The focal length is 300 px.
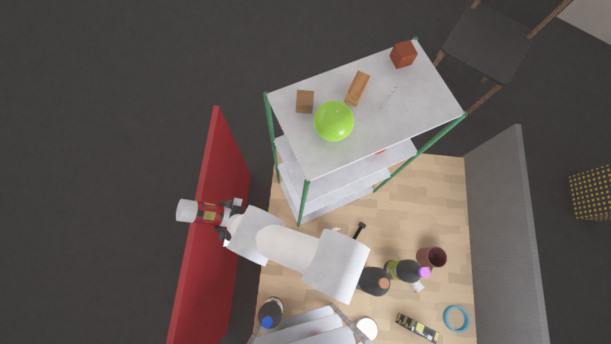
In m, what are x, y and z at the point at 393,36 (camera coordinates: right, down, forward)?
(0.693, -1.062, 2.345)

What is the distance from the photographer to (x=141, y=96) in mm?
2096

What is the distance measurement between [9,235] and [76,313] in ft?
2.133

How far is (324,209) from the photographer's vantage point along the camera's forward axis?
123.8cm

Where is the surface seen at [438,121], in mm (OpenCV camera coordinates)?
(268, -102, 600)

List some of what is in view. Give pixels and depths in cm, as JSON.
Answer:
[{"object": "bottle", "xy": [271, 312], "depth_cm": 90.9}, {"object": "block", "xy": [356, 89], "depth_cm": 57.0}]

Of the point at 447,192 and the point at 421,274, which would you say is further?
the point at 447,192

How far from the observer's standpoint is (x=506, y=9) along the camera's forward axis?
1.774m

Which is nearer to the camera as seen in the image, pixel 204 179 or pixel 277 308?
pixel 277 308

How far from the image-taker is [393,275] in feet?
3.534

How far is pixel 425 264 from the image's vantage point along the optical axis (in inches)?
44.93

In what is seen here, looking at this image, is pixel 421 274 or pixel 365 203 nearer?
pixel 421 274

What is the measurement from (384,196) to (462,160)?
402mm

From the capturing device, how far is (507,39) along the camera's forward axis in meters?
1.812

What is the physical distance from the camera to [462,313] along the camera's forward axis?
3.786ft

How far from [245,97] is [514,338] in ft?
6.326

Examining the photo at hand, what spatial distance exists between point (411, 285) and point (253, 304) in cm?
98.3

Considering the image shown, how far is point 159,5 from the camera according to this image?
232.6 cm
